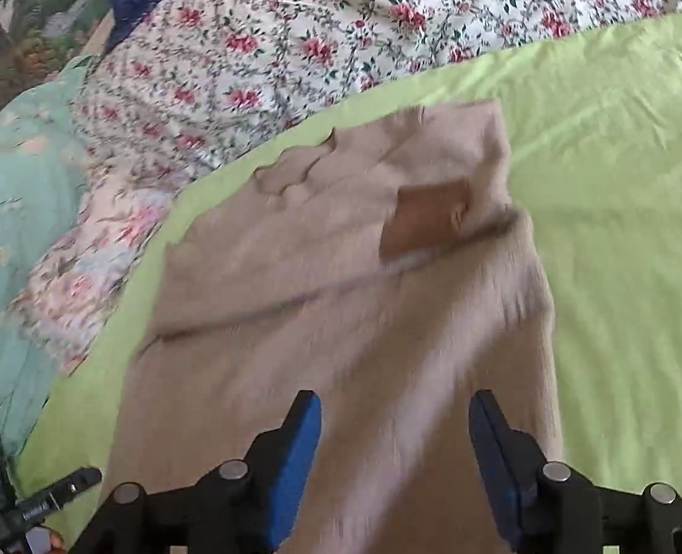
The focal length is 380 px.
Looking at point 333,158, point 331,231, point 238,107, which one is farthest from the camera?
point 238,107

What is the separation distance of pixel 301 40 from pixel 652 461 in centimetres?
59.7

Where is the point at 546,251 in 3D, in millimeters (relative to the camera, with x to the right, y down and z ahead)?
(129, -18, 214)

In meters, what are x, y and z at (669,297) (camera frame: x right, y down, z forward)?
(0.166, 0.007, 0.138)

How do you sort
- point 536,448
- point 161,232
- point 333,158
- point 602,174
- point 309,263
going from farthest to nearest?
point 161,232, point 333,158, point 309,263, point 602,174, point 536,448

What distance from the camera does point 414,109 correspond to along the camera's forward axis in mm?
375

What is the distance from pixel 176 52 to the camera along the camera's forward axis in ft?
1.660

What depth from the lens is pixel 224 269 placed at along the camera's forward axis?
0.405 m

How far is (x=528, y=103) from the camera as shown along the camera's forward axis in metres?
0.319

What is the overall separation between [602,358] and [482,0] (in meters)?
0.466

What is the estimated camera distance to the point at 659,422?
10.8 centimetres

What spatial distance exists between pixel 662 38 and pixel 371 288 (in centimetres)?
44.9

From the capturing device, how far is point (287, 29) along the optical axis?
1.517 ft

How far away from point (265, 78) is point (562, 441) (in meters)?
0.599

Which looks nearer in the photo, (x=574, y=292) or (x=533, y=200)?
(x=574, y=292)

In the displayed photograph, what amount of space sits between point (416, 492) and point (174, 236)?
0.579 meters

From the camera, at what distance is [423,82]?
0.449 m

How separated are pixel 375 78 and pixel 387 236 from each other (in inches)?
13.42

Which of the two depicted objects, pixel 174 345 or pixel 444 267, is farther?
pixel 174 345

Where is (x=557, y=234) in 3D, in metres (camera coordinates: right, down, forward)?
(0.140, -0.030, 0.217)

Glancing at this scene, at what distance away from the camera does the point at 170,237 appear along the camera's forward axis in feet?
2.031

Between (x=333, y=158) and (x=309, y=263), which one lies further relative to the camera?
(x=333, y=158)

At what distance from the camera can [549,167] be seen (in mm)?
260
